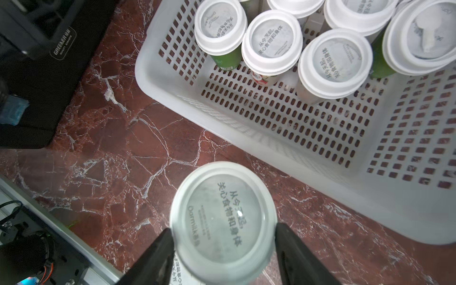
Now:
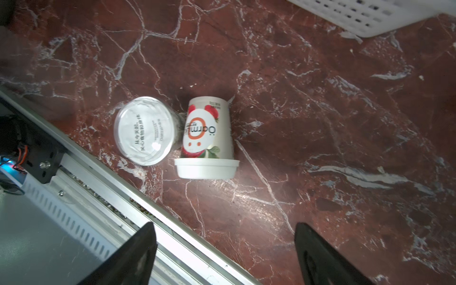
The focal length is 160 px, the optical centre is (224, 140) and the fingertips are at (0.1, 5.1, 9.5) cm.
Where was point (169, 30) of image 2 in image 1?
[190, 159]
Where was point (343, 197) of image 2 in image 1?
out of view
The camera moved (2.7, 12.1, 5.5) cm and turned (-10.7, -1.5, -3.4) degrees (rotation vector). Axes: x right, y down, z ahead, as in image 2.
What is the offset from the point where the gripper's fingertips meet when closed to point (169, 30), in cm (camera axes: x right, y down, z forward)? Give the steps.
In image 1: (190, 159)
Lens distortion: small, but non-square pixels can throw off triangulation
Estimated depth ≈ 22.8 cm
Right of the camera ≈ -7.7 cm
Down from the camera ≈ -14.6 cm
Offset = (right, down, depth) − fingertips = (-7.7, -14.6, 22.8) − (0.1, 5.1, 9.5) = (-7.8, -19.7, 13.3) cm
Between the fingers? no
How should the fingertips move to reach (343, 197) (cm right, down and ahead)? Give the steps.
In image 1: out of view, so can't triangulate
Estimated depth ≈ 19.3 cm
Right of the camera ≈ 14.4 cm
Down from the camera ≈ 6.4 cm
Offset = (right, down, depth) − fingertips = (14.4, 6.4, 19.3) − (0.1, 5.1, 9.5) = (14.3, 1.3, 9.8) cm
Between the fingers? no
